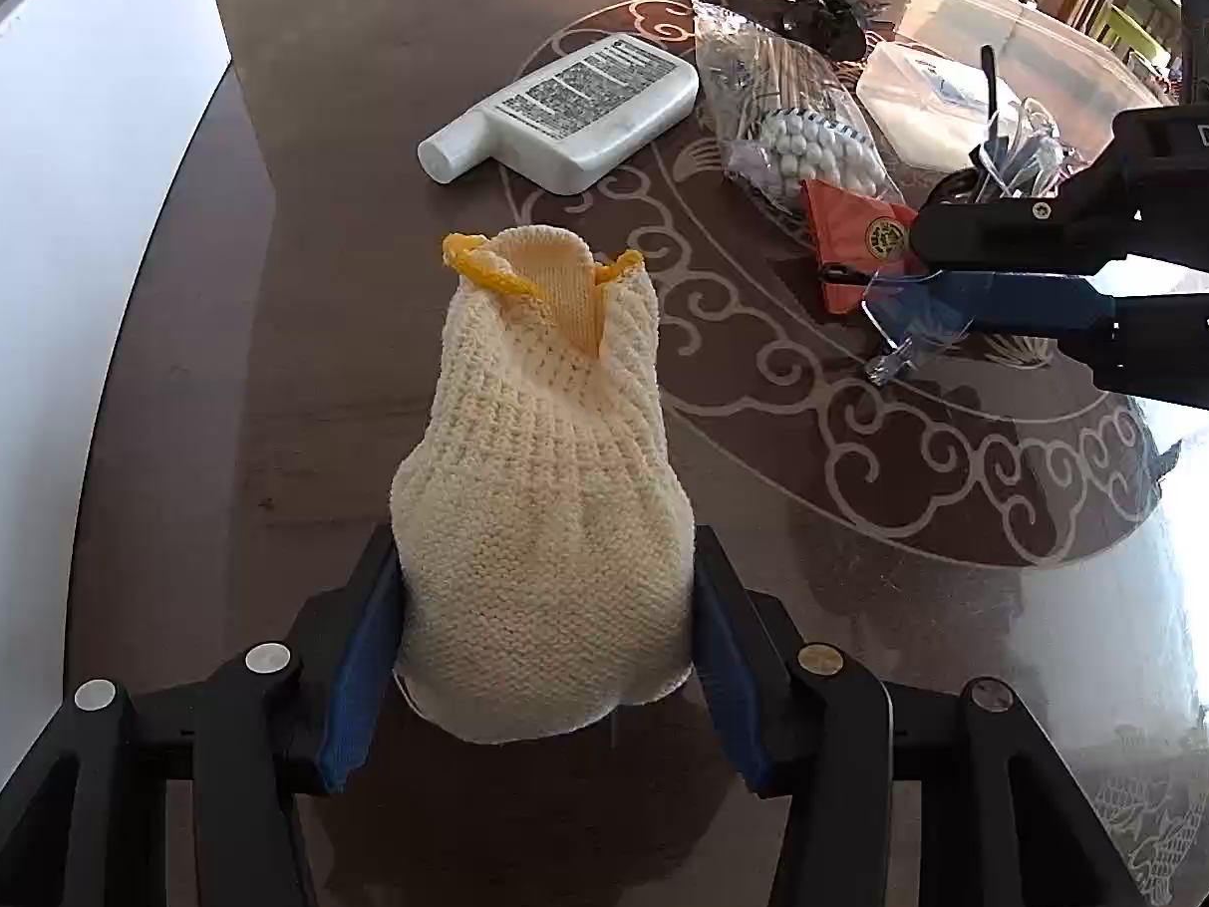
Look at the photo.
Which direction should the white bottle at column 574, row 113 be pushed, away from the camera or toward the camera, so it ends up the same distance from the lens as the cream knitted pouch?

Toward the camera.

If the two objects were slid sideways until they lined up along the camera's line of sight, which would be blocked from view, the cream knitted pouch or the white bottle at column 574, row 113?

The white bottle.

